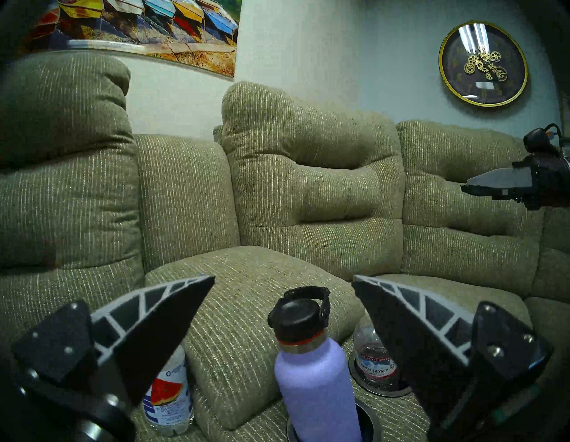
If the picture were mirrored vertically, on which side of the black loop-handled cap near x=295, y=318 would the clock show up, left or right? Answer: right
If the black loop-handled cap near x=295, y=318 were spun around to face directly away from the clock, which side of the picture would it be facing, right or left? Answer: left
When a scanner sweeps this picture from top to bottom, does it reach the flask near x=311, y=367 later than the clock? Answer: yes
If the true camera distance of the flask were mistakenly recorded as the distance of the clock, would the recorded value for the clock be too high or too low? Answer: too low
